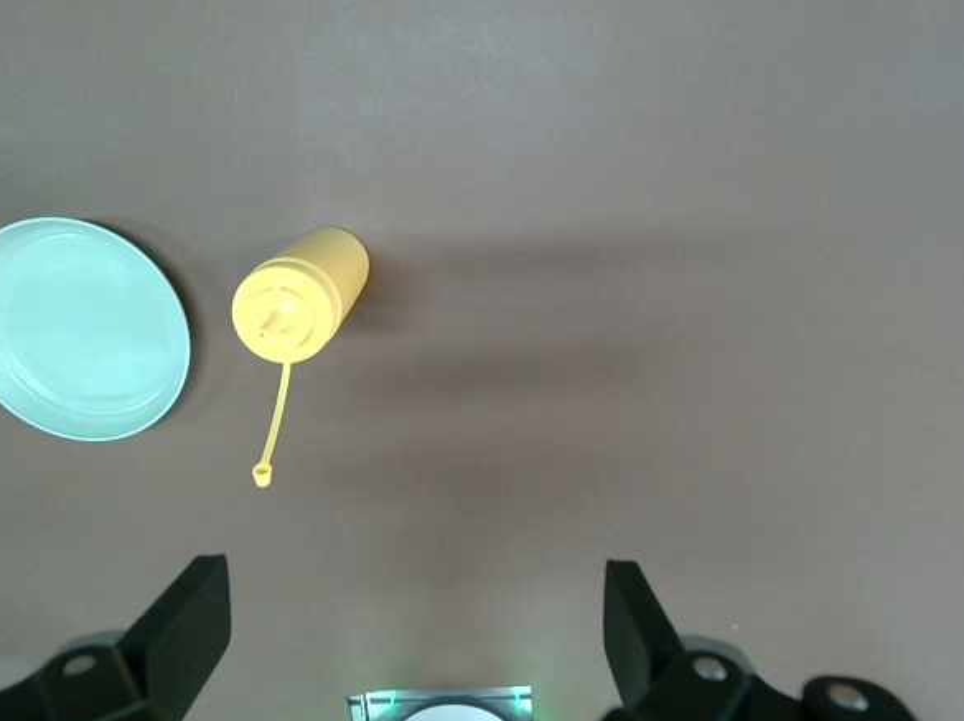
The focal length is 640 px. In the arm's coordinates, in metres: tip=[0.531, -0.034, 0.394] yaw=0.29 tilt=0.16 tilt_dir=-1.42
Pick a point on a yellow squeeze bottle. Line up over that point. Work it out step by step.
Yellow squeeze bottle: at (299, 295)
Where the gripper would land: (457, 283)
Gap right in the image ≈ -0.090 m
Gap up in the image ≈ 0.026 m
Image right, in the arm's axes = (cos(yaw), sin(yaw)) = (cos(0.29), sin(0.29)) = (0.958, 0.286)
Image up, in the arm's axes = (-sin(yaw), cos(yaw)) = (-0.286, 0.958)
Move = gap right × image right + gap up × image up = -0.090 × (0.958, 0.286) + 0.026 × (-0.286, 0.958) = (-0.094, -0.001) m
Goal = tip + move = (0.531, -0.034) + (-0.094, -0.001) = (0.437, -0.035) m
Length of the move = √((-0.094)² + (-0.001)²) = 0.094 m
Lined up before the move (within 0.02 m)? 0.094 ≥ 0.02, so no
